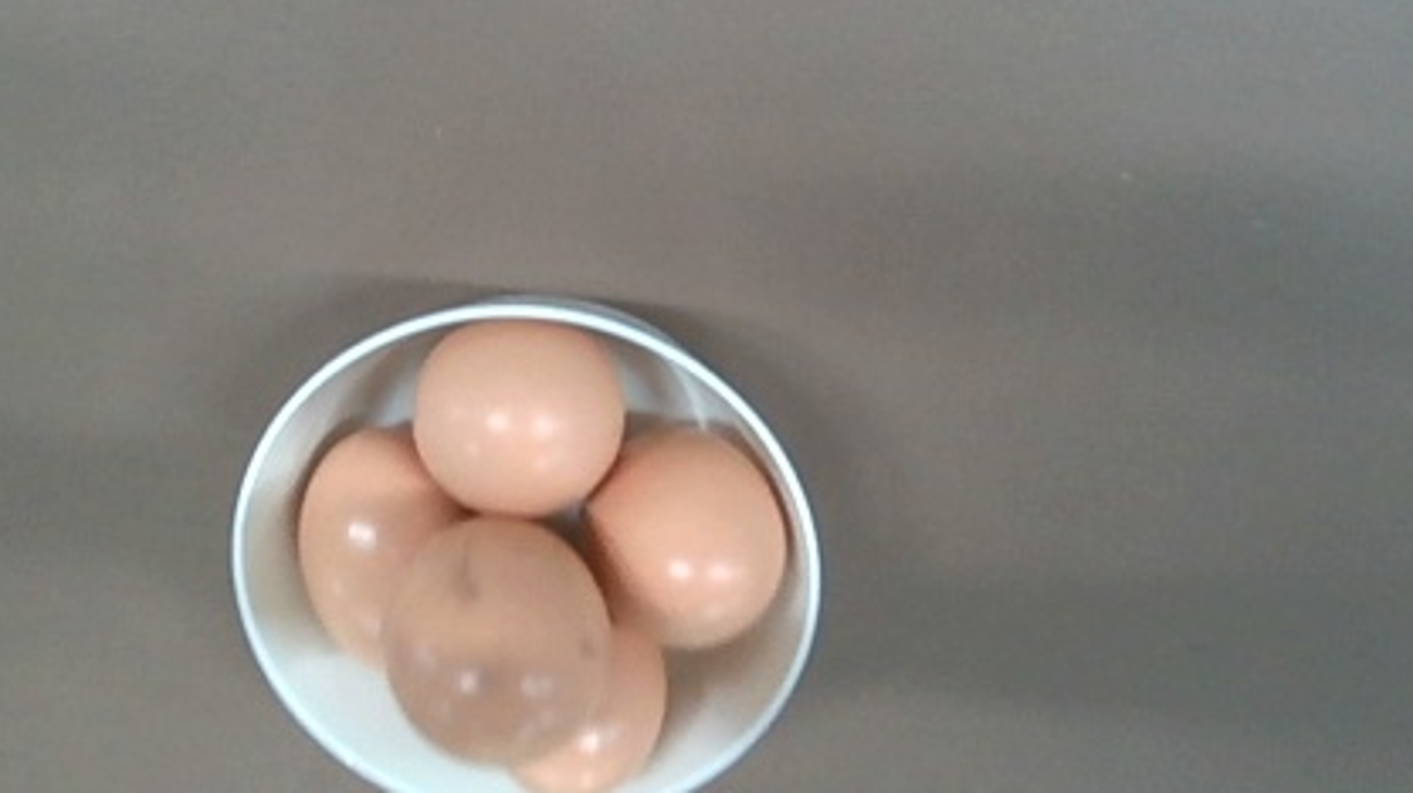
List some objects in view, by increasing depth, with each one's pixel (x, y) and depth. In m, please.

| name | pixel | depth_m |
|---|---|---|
| brown egg | [496, 635] | 0.239 |
| brown egg | [523, 418] | 0.243 |
| brown egg | [686, 533] | 0.255 |
| brown egg | [371, 503] | 0.268 |

